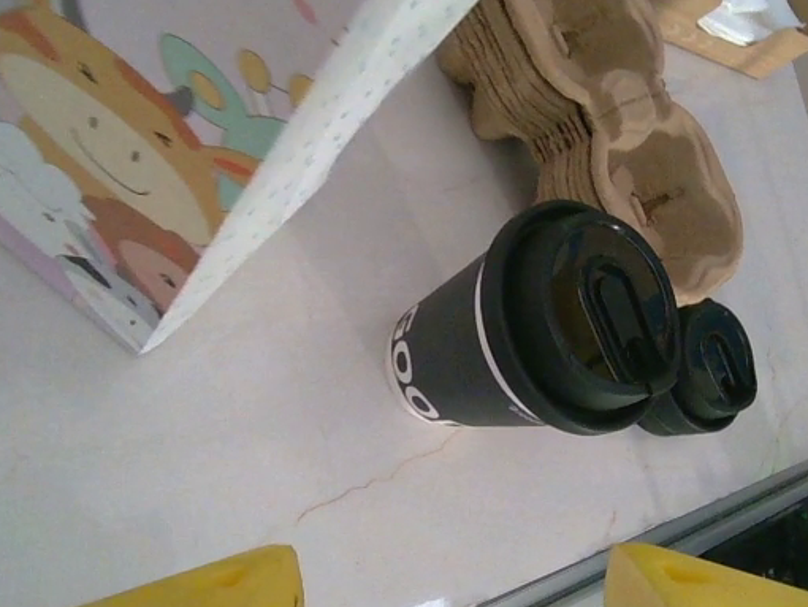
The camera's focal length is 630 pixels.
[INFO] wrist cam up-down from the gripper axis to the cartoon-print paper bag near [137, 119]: 2 inches up
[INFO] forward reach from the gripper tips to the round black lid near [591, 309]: 5 inches
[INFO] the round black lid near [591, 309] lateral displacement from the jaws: 2 inches to the right
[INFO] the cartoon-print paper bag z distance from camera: 5 inches
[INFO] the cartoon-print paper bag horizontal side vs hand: left
